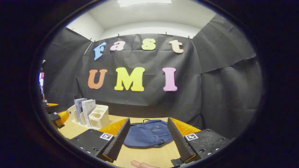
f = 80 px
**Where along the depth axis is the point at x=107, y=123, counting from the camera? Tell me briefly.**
About 21.4 inches from the camera.

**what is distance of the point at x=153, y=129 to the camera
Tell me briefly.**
The camera is 19.6 inches from the point at x=153, y=129.

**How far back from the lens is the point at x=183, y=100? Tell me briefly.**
It's 31.9 inches away.

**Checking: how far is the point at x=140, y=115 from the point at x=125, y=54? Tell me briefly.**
The distance is about 34.3 inches.

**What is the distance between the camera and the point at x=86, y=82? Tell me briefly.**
About 31.6 inches from the camera.

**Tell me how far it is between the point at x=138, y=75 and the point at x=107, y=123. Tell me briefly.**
The distance is about 25.6 inches.

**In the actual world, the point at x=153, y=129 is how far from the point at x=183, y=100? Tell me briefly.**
Somewhere around 20.5 inches.

